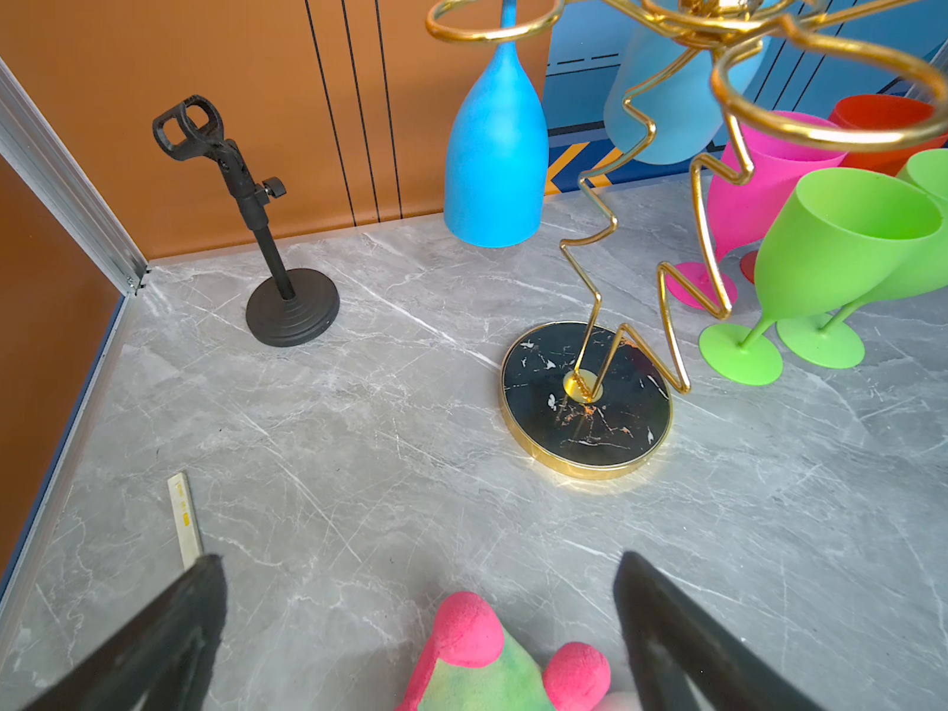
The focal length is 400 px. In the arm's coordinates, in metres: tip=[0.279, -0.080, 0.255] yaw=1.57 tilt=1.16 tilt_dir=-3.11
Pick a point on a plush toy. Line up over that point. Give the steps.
Plush toy: pixel (477, 672)
Going straight down, the gripper lands at: (435, 656)
Offset right in the image ≈ 0.024 m
Offset up in the image ≈ -0.008 m
Image right, in the arm's axes = (cos(yaw), sin(yaw)) = (cos(1.57), sin(1.57)) = (0.001, 1.000)
Image up, in the arm's axes = (-sin(yaw), cos(yaw)) = (-1.000, 0.001)
Move = offset right × image right + offset up × image up = 0.024 × (0.001, 1.000) + (-0.008) × (-1.000, 0.001) = (0.008, 0.024) m
New position = tip + move = (0.279, -0.080) + (0.008, 0.024) = (0.287, -0.056) m
Distance to move = √(0.008² + 0.024²) = 0.025 m
Lined up before moving (within 0.02 m)? 0.025 ≥ 0.02, so no
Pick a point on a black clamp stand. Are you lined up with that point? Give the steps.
Black clamp stand: pixel (295, 302)
Going straight down, the gripper lands at: (435, 656)
Offset right in the image ≈ -0.157 m
Offset up in the image ≈ 0.323 m
Image right, in the arm's axes = (cos(yaw), sin(yaw)) = (cos(1.57), sin(1.57)) = (0.001, 1.000)
Image up, in the arm's axes = (-sin(yaw), cos(yaw)) = (-1.000, 0.001)
Move = offset right × image right + offset up × image up = -0.157 × (0.001, 1.000) + 0.323 × (-1.000, 0.001) = (-0.323, -0.157) m
New position = tip + move = (0.279, -0.080) + (-0.323, -0.157) = (-0.044, -0.237) m
Distance to move = √((-0.323)² + (-0.157)²) = 0.359 m
Lined up (within 0.02 m)? 0.359 ≥ 0.02, so no
